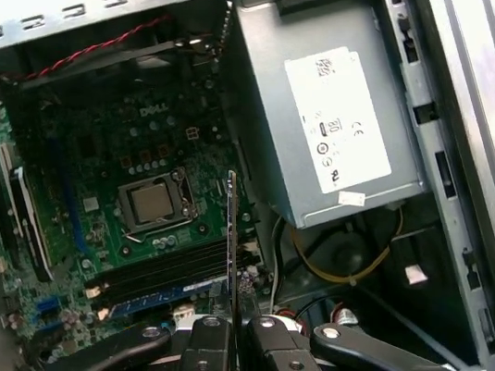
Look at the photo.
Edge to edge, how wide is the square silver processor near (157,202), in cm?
6.6
